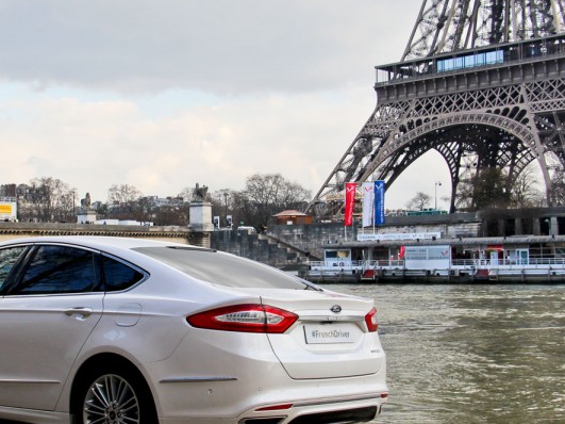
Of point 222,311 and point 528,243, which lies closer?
point 222,311

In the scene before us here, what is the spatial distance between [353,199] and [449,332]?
1777 inches

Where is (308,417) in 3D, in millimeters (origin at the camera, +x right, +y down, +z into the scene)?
(138, 1112, 5236)

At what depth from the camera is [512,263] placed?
206ft

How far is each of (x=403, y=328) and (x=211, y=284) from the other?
62.7ft

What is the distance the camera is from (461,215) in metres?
75.8

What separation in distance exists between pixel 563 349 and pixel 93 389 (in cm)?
1435

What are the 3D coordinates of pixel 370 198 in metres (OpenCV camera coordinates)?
(5.95, -0.88, 65.91)

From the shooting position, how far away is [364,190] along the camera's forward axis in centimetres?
6553

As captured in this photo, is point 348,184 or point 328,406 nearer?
point 328,406

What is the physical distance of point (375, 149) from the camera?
71.1 metres

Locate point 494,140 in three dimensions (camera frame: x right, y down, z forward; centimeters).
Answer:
(1675, -567, 7798)

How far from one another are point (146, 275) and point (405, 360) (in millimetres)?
11060

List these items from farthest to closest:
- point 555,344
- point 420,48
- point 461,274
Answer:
point 420,48 > point 461,274 > point 555,344

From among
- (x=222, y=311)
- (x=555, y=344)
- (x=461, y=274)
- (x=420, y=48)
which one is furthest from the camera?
(x=420, y=48)

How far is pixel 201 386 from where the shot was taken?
5.09 m

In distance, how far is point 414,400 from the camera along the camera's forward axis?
1121 centimetres

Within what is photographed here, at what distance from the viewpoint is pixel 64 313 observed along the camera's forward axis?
5.68 metres

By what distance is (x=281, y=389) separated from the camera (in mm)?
5116

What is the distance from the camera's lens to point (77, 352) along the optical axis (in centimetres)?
555

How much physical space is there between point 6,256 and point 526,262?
2286 inches

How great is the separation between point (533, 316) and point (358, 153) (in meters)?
43.4

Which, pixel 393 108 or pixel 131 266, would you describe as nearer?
pixel 131 266
